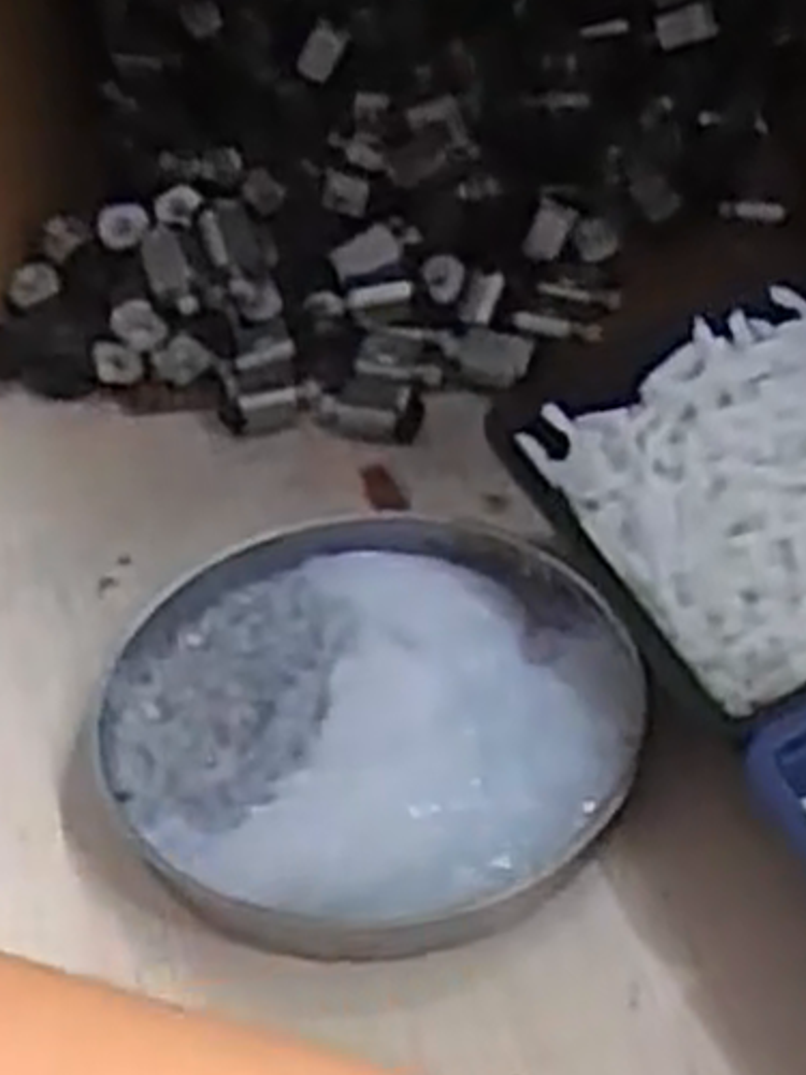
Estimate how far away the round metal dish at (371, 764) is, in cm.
46.8
